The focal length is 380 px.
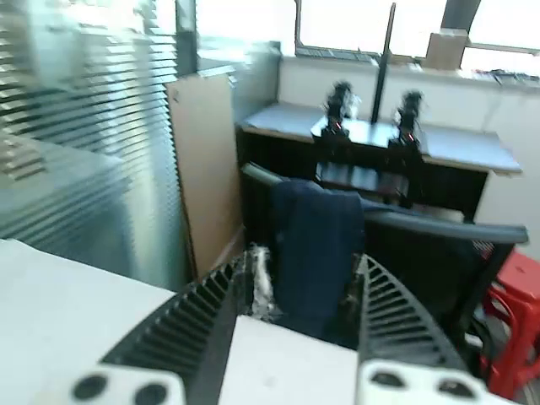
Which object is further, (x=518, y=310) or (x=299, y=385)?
(x=518, y=310)

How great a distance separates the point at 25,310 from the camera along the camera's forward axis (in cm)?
59.0

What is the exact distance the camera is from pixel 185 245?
4.724 ft

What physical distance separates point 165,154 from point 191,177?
0.585 ft

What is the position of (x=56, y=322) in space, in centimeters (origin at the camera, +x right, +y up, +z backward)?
(-33.2, -18.0, -57.3)

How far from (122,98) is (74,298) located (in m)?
0.59

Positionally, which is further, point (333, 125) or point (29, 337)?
point (333, 125)

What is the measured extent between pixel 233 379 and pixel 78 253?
64.7 cm

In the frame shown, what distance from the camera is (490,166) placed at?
139.9 centimetres

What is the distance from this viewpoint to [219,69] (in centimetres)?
144.5

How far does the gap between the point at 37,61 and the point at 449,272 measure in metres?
0.92

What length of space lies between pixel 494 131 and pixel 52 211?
1891 millimetres

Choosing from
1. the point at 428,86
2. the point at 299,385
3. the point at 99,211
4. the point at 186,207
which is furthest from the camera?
the point at 428,86

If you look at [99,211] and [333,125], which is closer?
[99,211]

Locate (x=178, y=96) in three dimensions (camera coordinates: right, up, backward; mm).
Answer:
(-321, 343, -1231)

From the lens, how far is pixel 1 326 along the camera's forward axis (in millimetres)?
558

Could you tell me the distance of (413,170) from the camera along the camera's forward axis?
5.320 feet

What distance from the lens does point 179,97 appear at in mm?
1238

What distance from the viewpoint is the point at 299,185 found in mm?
608

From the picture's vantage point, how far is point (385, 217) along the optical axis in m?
0.59

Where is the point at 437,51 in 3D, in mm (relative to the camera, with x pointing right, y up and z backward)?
(751, 709, -1797)

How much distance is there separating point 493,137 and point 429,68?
446mm

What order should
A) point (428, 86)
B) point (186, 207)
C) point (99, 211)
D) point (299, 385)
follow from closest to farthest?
point (299, 385) < point (99, 211) < point (186, 207) < point (428, 86)
